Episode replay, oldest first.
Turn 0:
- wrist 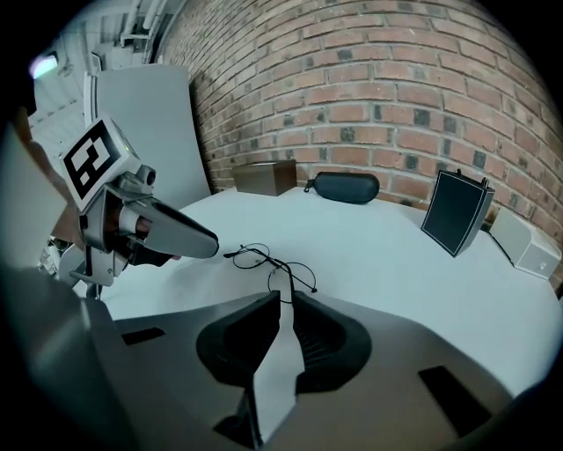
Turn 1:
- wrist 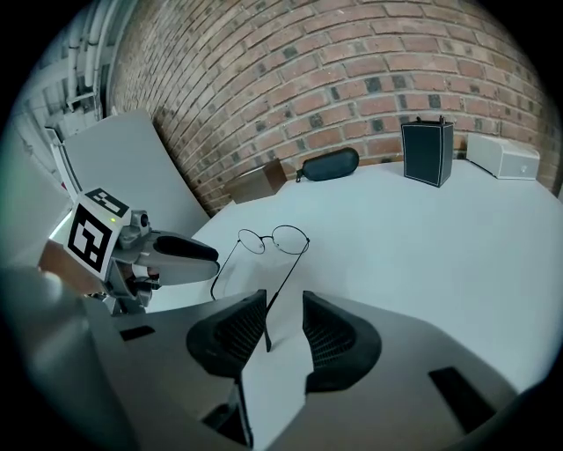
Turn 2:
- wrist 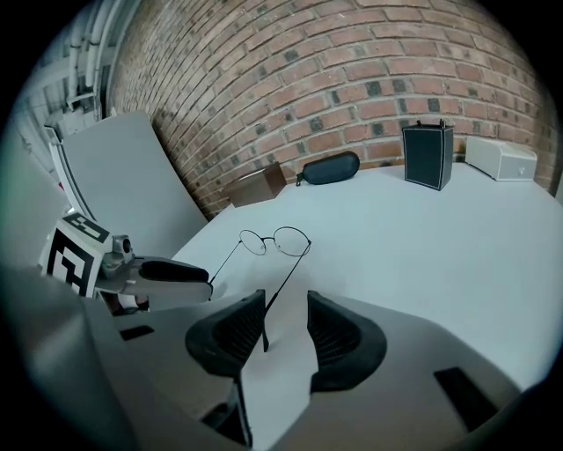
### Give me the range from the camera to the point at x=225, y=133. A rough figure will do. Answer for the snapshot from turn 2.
45 centimeters

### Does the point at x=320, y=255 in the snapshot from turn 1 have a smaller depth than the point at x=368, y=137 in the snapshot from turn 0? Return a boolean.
true

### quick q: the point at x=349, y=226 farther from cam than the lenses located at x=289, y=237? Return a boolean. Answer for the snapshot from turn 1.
false

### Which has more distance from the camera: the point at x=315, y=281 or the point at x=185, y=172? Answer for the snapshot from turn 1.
the point at x=185, y=172

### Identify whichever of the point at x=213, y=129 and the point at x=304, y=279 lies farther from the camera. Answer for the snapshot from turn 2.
the point at x=213, y=129

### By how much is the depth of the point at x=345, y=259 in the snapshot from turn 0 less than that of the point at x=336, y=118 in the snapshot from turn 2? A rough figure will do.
14 centimeters

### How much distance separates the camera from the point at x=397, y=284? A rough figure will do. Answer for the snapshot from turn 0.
12 centimeters

